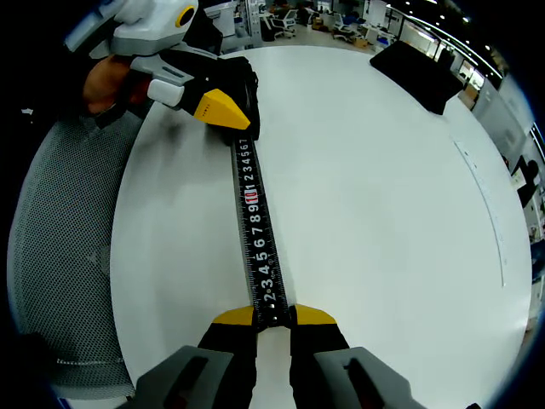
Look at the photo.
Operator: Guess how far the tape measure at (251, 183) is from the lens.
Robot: 0.141 meters
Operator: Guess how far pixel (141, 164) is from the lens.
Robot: 0.191 meters
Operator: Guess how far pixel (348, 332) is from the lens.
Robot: 0.114 meters
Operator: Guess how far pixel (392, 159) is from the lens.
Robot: 0.168 meters
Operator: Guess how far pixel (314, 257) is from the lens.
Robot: 0.139 meters
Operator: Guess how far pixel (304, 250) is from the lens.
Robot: 0.141 meters
